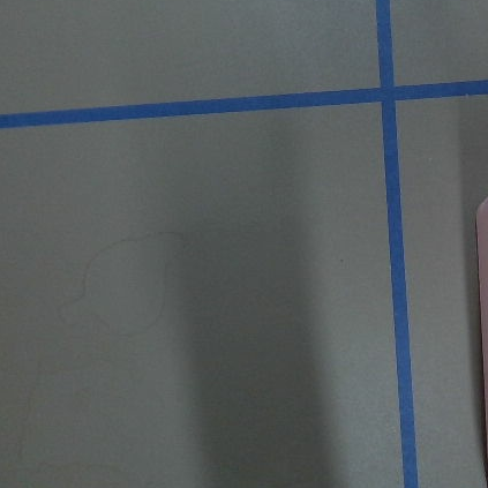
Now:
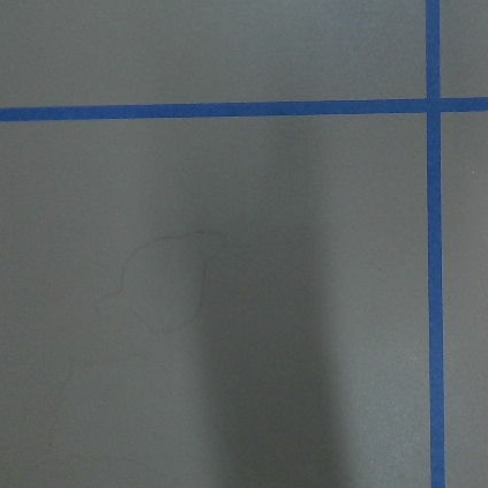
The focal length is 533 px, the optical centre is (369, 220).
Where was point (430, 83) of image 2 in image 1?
[384, 72]
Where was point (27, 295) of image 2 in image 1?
out of view
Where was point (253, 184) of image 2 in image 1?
[211, 182]
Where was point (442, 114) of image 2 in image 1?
[397, 103]
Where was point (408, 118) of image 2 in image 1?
[363, 108]
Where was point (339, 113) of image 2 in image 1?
[294, 107]
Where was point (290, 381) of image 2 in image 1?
[258, 377]
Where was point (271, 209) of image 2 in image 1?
[231, 206]
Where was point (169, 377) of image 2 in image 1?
[137, 380]
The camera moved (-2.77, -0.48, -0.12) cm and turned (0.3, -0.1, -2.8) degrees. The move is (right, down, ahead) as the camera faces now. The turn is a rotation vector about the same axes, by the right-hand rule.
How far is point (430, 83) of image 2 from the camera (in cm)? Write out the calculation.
Match in image 1: (384, 72)
Lens distortion: small
With the camera's turn undone = (384, 72) rotated by (-0.3, 0.1, 2.8) degrees = (392, 76)
Disparity in x = 392 - 430 = -38 px
Pixels from centre = 392 - 369 = 23 px
Depth = (focal length · move right - pixels from centre · move ahead) / disparity = (533 · (-2.77) - 23 · (-0.12)) / (-38) = (-1476.41 - (-2.76)) / (-38) = -1473.65 / (-38) = 38.8 cm
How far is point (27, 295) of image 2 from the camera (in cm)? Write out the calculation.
Match in image 1: out of view, so can't triangulate
Depth ≈ 39.3 cm
